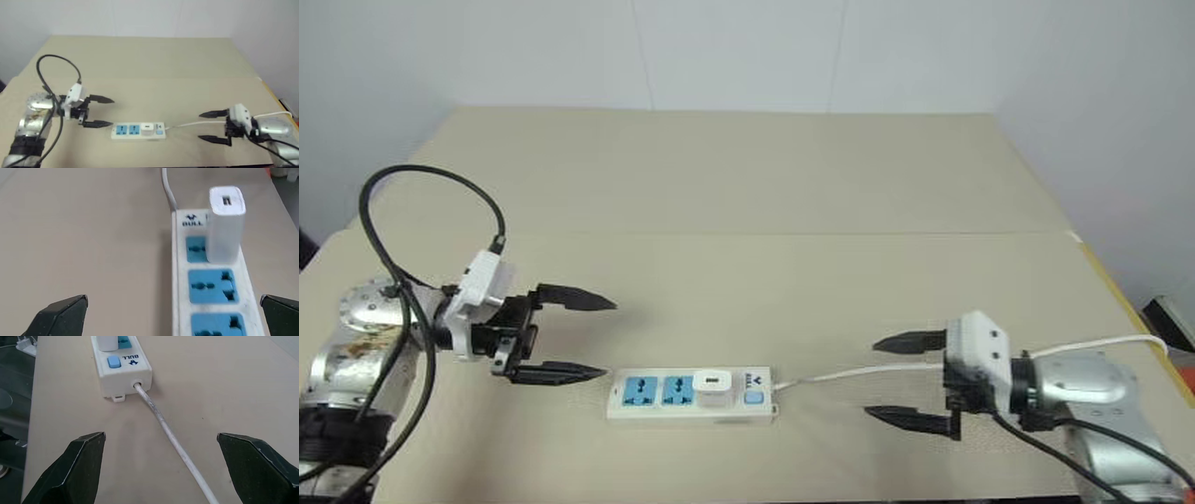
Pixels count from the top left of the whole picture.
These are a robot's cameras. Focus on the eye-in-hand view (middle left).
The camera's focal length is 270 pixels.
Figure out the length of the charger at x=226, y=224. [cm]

5.6

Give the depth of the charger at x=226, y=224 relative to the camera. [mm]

181

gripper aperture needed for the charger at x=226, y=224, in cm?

2.5

